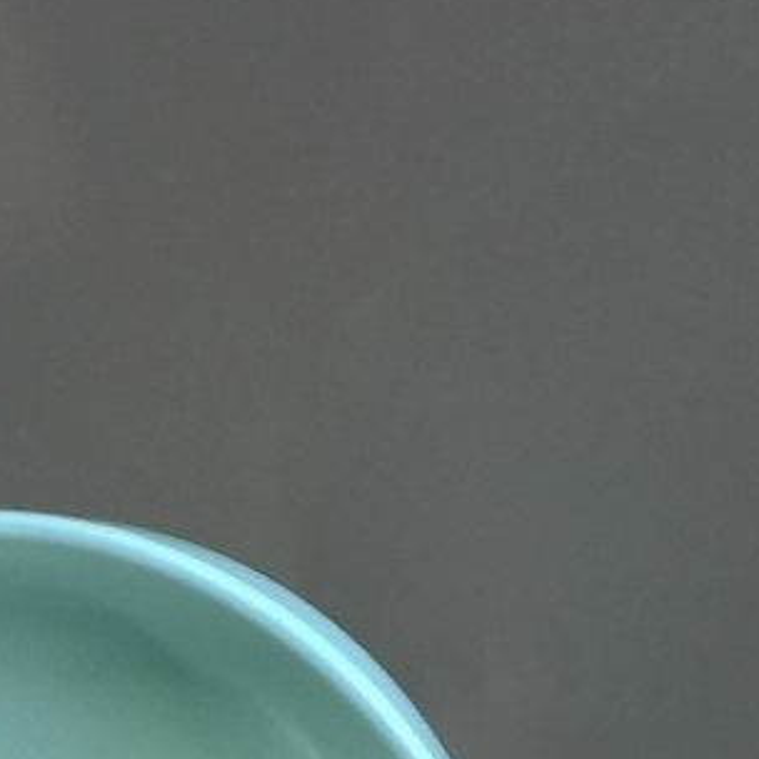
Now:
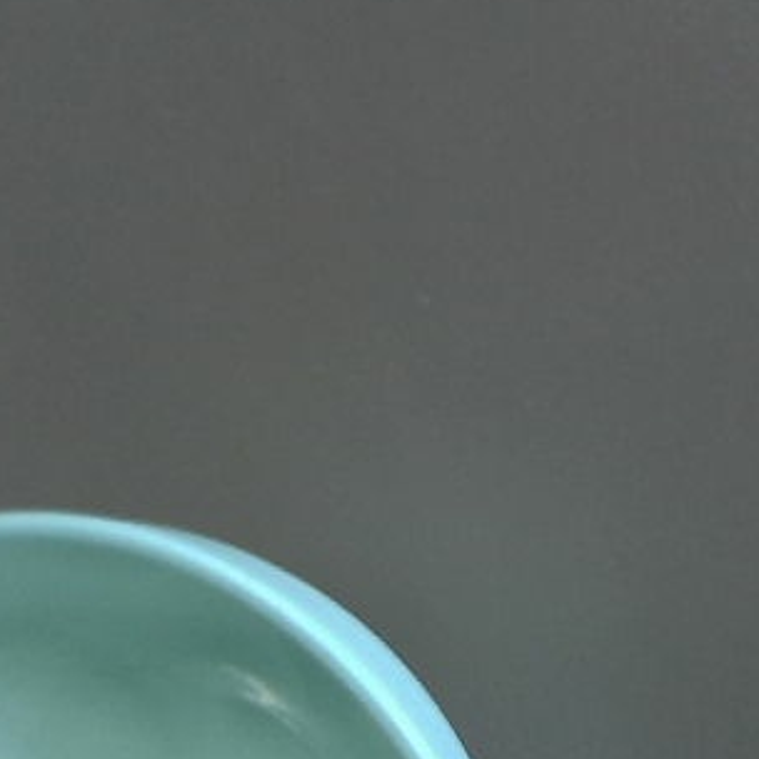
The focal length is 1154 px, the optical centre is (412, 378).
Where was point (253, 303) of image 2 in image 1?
out of view
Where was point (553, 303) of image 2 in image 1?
[108, 445]
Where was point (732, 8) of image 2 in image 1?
[244, 219]
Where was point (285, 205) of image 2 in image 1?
out of view
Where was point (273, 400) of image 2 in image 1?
out of view
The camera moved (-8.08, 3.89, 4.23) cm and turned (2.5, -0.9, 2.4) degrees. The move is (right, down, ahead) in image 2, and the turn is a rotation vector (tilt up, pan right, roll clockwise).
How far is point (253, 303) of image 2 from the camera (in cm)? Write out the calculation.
Match in image 1: out of view, so can't triangulate
Estimated depth ~ 20.6 cm
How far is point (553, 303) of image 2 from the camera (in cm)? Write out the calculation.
Match in image 1: (108, 445)
Lens distortion: small
Without the rotation = (108, 445) rotated by (-2.5, 0.9, -2.4) degrees = (130, 508)
Disparity in x = 130 - 553 = -423 px
Pixels from centre = 130 - 412 = -282 px
Depth = (focal length * move right - pixels from centre * move ahead) / disparity = (1154 * (-8.08) - (-282) * 4.23) / (-423) = (-9324.32 - (-1192.86)) / (-423) = -8131.46 / (-423) = 19.2 cm
